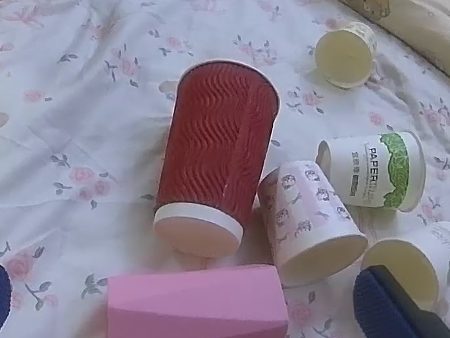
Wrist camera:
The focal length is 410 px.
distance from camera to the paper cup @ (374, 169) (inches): 11.6
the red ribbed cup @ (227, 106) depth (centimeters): 28.2
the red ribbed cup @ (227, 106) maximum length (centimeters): 14.3
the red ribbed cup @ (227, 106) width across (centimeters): 6.7
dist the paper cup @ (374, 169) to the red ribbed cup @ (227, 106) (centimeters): 12.8
